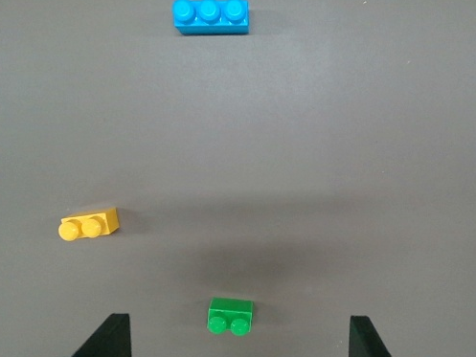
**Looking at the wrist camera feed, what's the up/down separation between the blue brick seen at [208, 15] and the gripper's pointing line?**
Up by 24.3 cm

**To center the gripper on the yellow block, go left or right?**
Left

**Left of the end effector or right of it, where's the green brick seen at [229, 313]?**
Left

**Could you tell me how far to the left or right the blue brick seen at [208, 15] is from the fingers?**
Left by 6.1 cm

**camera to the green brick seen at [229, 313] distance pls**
53.2 cm

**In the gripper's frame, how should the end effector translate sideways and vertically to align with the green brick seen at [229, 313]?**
Left by 4.2 cm, then down by 15.7 cm

